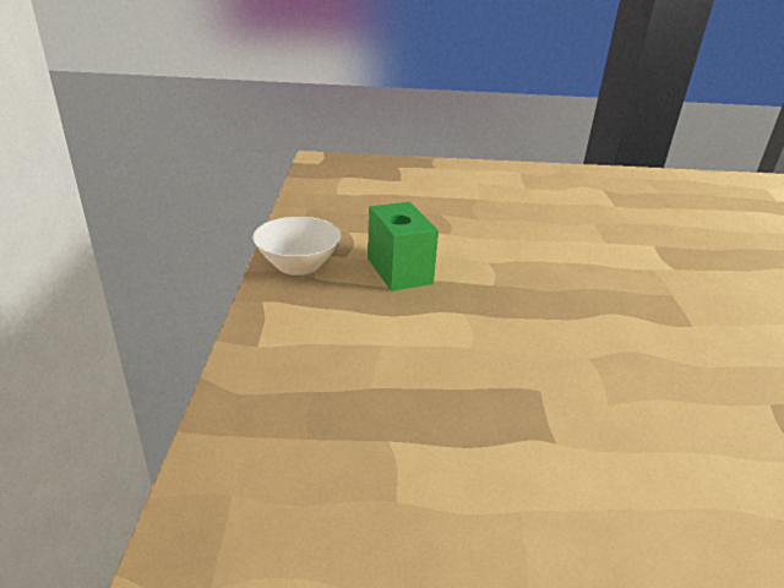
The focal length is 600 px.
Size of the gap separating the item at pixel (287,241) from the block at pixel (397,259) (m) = 0.03
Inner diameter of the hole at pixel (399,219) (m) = 0.02
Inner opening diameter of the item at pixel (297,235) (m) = 0.08
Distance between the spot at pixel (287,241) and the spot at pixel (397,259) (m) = 0.14
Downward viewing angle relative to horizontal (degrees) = 32
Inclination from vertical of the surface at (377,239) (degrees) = 0
